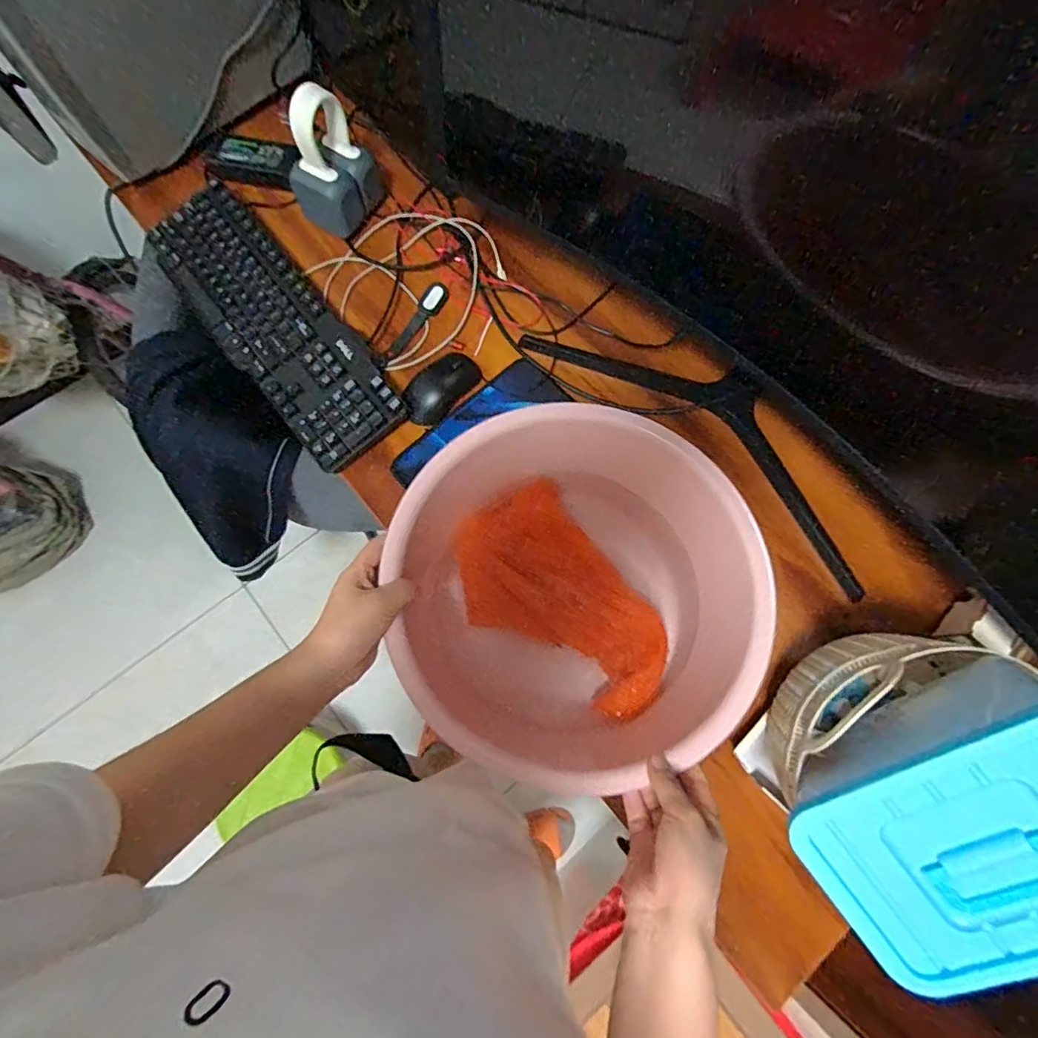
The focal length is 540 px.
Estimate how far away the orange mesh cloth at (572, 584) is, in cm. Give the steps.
Edge pixels: (478, 509), (641, 713)
True size ≈ 27.0 cm
Size in the image = √((641 - 478)² + (713 - 509)²) = 261 px
Distance = focal length × true size / size in the image = 540 × 27.0 / 261 = 55.9 cm
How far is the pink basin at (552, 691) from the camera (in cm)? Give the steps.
Edge pixels: (378, 578), (773, 578)
True size ≈ 39.0 cm
Size in the image = 773 - 378 = 395 px
Distance = focal length × true size / size in the image = 540 × 39.0 / 395 = 53.3 cm
